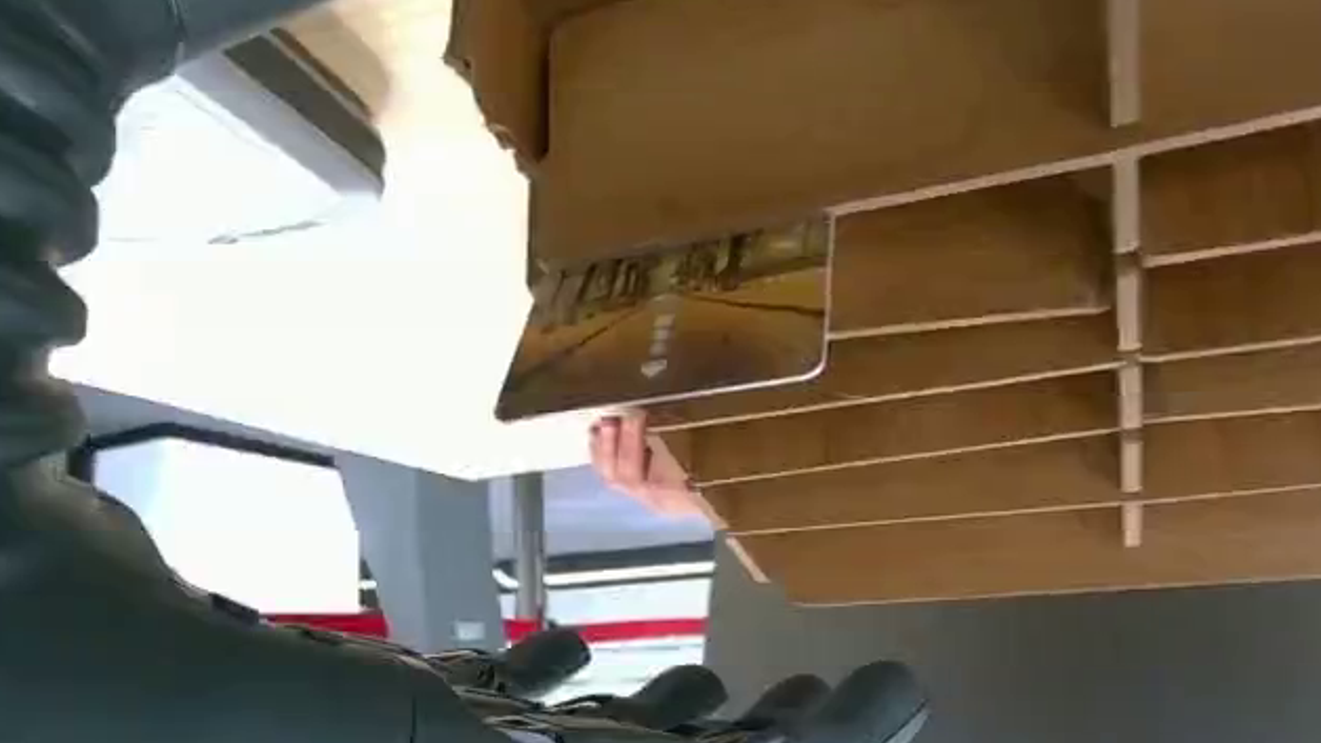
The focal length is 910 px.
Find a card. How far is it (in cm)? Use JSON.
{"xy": [667, 320], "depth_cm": 14.5}
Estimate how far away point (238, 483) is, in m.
3.534
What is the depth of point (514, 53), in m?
0.165
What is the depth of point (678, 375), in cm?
13.6
